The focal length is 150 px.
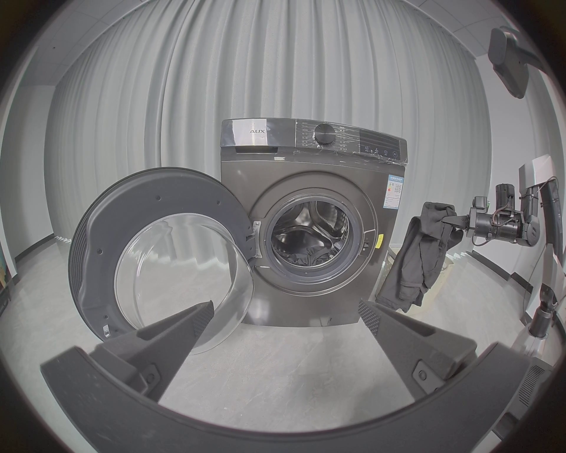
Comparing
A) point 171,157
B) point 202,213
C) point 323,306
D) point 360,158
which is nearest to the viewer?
point 202,213

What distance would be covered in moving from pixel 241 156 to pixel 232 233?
0.221 m

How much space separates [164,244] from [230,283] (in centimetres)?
21.9

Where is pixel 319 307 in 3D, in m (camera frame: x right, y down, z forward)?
(0.161, 0.351, 0.602)

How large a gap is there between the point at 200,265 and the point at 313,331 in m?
0.628

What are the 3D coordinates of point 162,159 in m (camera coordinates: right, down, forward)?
(-0.809, -0.449, 0.818)

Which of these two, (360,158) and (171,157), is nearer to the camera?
(360,158)

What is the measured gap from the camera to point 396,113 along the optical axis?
768 mm

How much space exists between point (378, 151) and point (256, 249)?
1.655ft

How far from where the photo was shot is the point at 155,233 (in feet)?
0.717

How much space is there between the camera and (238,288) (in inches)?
14.97

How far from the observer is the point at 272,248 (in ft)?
1.729

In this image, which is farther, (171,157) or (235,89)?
(171,157)

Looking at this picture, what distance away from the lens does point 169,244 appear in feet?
0.810

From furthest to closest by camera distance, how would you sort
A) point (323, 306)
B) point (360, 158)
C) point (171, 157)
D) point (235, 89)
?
point (171, 157) → point (235, 89) → point (323, 306) → point (360, 158)

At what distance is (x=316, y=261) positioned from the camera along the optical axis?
0.723 meters

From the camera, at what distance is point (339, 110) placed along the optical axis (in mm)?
776

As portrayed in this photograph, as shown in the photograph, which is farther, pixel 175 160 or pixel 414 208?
pixel 414 208

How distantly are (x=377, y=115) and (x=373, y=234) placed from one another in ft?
3.022

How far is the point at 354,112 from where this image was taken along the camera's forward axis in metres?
0.833

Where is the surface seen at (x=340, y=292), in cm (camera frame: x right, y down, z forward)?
(23.7, 27.0, 57.2)

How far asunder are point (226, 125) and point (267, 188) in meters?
0.225

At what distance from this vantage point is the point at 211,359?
47.1cm
